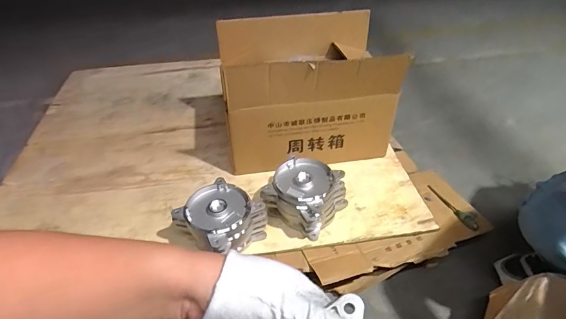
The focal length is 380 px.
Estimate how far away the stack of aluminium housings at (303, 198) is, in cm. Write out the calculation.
Edges: (340, 169), (292, 228)
Real size ≈ 17.3 cm
Size in the image = √((340 - 292)² + (228 - 169)²) = 76 px
Distance from the camera = focal length × real size / size in the image = 380 × 17.3 / 76 = 86.5 cm
